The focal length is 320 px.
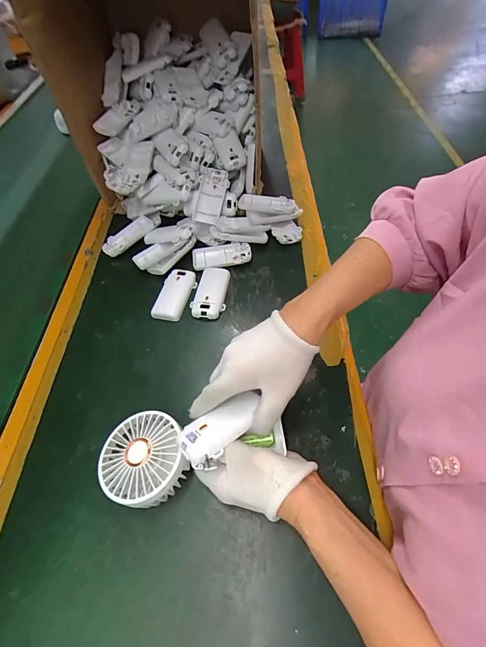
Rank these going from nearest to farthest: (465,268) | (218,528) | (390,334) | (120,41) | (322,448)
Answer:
1. (465,268)
2. (218,528)
3. (322,448)
4. (120,41)
5. (390,334)

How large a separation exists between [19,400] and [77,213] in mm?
630

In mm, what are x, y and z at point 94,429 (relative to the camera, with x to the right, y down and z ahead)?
(-177, 126, 384)

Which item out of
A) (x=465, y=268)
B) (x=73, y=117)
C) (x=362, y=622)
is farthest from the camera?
(x=73, y=117)

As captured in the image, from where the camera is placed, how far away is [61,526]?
0.324m

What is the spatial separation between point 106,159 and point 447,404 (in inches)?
24.14

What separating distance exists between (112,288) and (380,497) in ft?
1.496

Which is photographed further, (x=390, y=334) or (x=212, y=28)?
(x=390, y=334)

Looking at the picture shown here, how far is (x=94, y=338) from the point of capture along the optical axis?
46.1 cm

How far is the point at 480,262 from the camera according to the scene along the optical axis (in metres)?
0.263

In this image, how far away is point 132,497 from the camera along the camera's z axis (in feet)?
0.970

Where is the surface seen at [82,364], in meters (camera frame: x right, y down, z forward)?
(-0.216, 0.056, 0.435)

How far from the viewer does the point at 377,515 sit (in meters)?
0.314

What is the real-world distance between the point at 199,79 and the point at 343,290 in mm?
507

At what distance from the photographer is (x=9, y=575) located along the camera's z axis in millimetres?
305

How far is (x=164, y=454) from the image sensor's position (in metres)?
0.313

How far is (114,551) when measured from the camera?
309 mm

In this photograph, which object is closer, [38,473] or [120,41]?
[38,473]

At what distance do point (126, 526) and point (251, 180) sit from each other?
1.754ft

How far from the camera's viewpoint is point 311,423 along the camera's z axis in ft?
1.223

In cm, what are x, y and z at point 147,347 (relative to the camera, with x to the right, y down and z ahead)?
(-13.3, 3.4, 45.0)

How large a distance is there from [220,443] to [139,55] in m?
0.663
